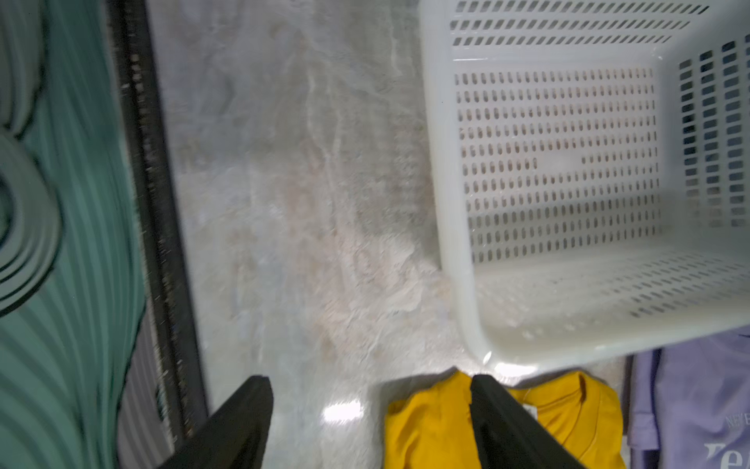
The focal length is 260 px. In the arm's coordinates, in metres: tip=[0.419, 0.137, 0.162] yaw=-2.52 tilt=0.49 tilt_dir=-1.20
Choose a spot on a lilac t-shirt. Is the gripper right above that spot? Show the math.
Lilac t-shirt: at (681, 386)
Going straight down, the gripper lands at: (351, 296)
Error right in the picture ≈ 0.358 m
Error up in the picture ≈ -0.105 m
Picture right, in the arm's axes = (cos(yaw), sin(yaw)) = (cos(-2.52), sin(-2.52)) = (-0.813, -0.582)
Picture up, in the arm's axes = (-sin(yaw), cos(yaw)) = (0.582, -0.813)
Move = error right × picture right + error up × picture up = 0.358 × (-0.813, -0.582) + (-0.105) × (0.582, -0.813) = (-0.352, -0.123) m
Goal = tip + move = (0.419, 0.137) + (-0.352, -0.123) = (0.067, 0.014) m
Distance to move = √((-0.352)² + (-0.123)²) = 0.373 m
Lined up (within 0.02 m)? 0.373 ≥ 0.02, so no
